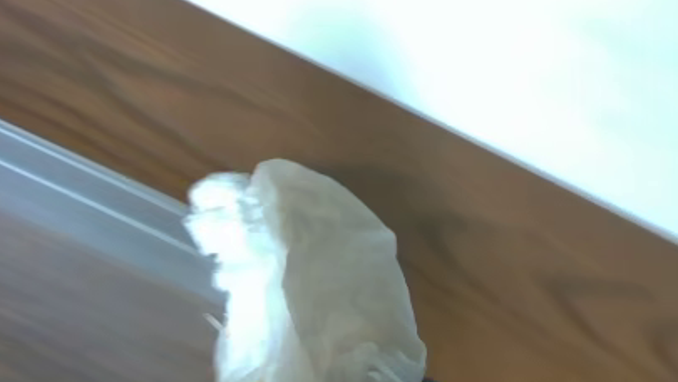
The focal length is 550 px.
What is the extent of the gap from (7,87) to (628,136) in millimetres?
440

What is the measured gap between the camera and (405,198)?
418 mm

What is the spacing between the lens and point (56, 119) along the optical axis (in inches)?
15.23

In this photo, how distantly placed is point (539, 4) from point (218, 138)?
240mm

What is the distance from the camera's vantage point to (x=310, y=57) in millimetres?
457

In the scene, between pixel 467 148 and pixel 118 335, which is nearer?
pixel 118 335

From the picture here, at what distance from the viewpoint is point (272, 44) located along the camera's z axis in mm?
465

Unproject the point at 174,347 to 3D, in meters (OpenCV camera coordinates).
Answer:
(-0.095, 0.092, 0.327)

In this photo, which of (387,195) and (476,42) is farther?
(387,195)

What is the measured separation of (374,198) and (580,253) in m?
0.179

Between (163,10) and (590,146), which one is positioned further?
(163,10)

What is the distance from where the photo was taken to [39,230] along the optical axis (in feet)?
1.139

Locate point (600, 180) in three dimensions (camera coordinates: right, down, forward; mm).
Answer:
(219, -9, 437)

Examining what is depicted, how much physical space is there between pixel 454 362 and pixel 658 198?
0.228 m

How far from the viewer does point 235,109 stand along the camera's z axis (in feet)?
1.391

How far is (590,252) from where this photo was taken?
0.433 m

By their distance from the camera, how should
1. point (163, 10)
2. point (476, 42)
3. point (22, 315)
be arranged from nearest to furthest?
point (22, 315) → point (476, 42) → point (163, 10)

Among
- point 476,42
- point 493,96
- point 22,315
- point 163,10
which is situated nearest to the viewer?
point 22,315

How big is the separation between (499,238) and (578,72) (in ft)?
0.450

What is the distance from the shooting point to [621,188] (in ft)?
1.424

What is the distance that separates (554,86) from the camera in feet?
1.259

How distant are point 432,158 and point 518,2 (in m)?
0.142

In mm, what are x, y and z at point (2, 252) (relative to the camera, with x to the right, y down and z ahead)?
(-195, 36, 336)
